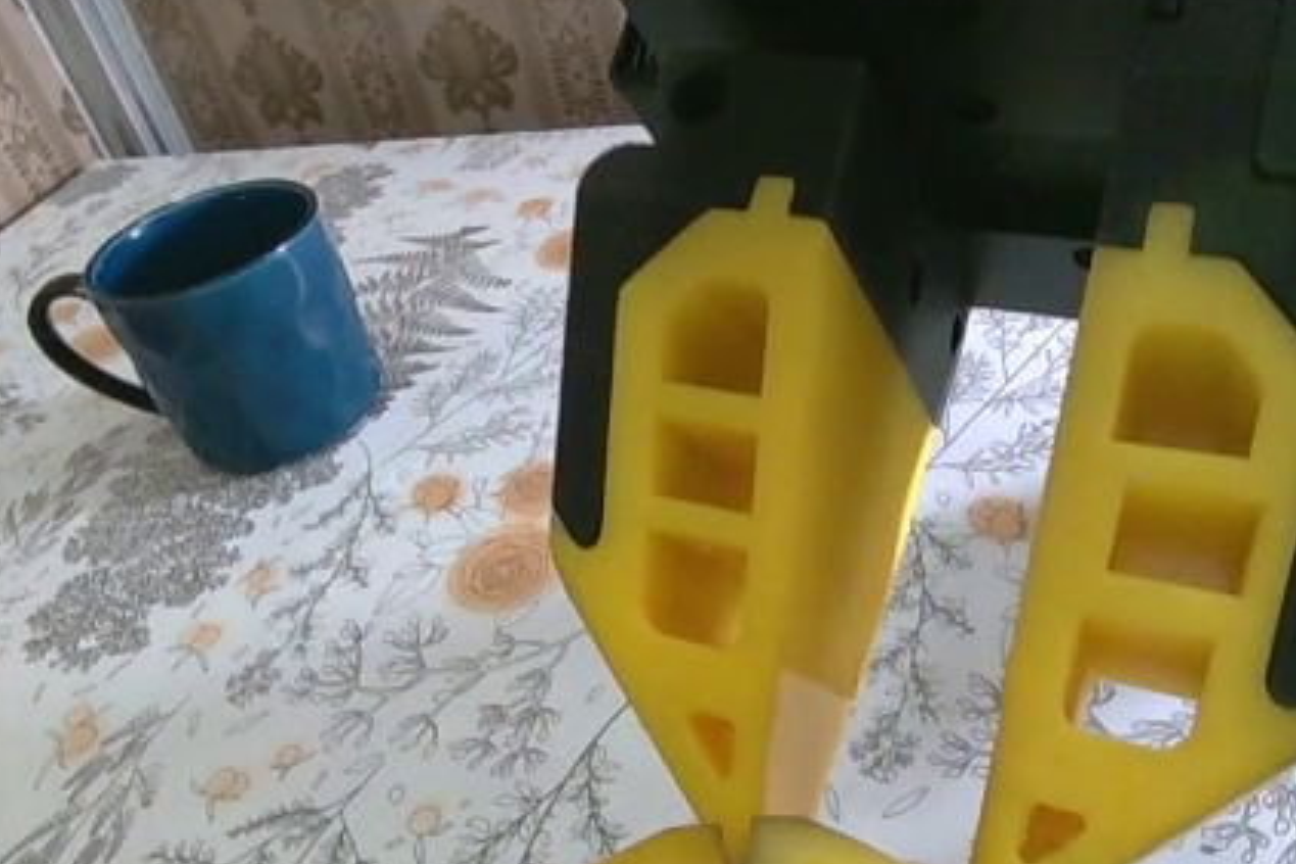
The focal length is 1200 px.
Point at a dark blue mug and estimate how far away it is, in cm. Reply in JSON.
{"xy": [225, 292], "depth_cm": 41.5}
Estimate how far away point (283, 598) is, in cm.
40.9
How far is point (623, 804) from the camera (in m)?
0.319
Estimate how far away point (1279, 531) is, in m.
0.093
